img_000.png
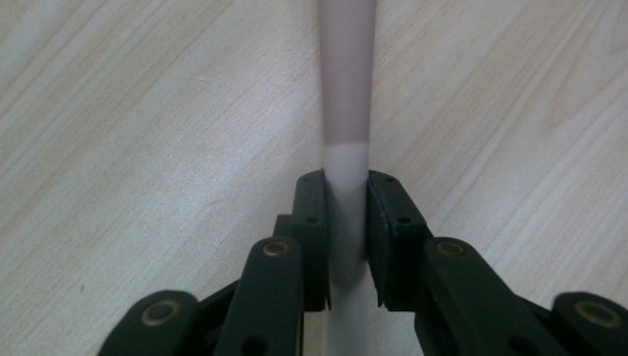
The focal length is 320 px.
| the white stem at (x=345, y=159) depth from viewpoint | 0.089 m |
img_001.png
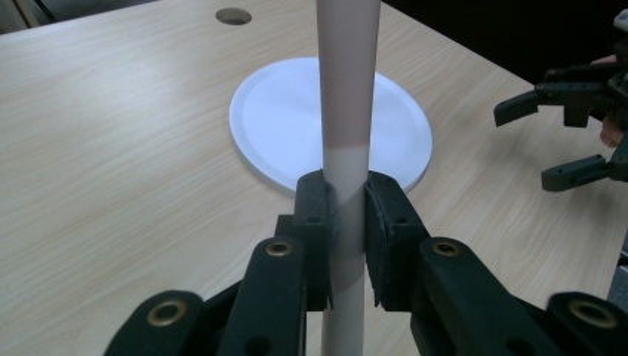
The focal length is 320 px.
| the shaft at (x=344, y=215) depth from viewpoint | 0.096 m |
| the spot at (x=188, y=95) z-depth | 0.324 m |
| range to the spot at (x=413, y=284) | 0.078 m |
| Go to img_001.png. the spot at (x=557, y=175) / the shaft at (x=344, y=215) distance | 0.225 m |
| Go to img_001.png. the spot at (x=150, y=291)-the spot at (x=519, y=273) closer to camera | the spot at (x=150, y=291) |
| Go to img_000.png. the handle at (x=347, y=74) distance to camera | 0.084 m |
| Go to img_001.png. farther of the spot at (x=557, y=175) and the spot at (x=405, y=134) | the spot at (x=405, y=134) |
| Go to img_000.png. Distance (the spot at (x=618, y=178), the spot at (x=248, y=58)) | 0.142 m |
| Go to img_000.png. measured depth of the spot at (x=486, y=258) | 0.112 m |
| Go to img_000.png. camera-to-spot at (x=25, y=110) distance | 0.101 m |
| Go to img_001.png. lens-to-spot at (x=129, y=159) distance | 0.265 m |
